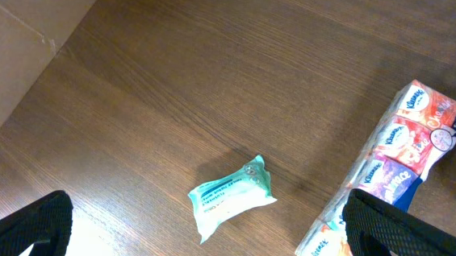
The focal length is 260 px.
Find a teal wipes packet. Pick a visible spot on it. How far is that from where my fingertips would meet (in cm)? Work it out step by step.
Where the fingertips would meet: pixel (215, 205), depth ~ 9.5 cm
Teal wipes packet: pixel (228, 196), depth ~ 34.4 cm
Ahead = object depth - fingertip depth = 34.4 - 9.5 = 24.9 cm
Right of the fingertips ~ 1.3 cm
Down from the fingertips ~ 7.6 cm
Total distance = sqrt(ahead**2 + right**2 + down**2) = sqrt(24.9**2 + 1.3**2 + 7.6**2) = 26.1 cm
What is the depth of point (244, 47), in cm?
44.7
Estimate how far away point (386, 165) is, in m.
0.30
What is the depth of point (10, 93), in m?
0.48
